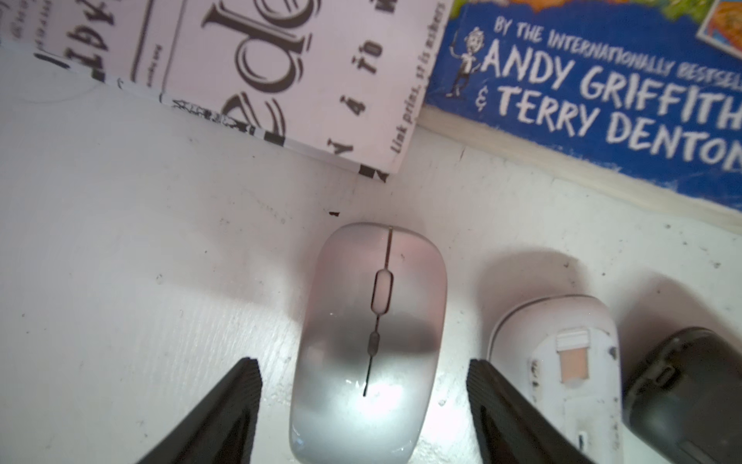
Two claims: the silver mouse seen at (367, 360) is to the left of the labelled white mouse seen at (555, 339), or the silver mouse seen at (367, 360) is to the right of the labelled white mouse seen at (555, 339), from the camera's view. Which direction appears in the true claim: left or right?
left
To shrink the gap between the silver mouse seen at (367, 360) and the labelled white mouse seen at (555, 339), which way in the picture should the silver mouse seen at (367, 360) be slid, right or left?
right
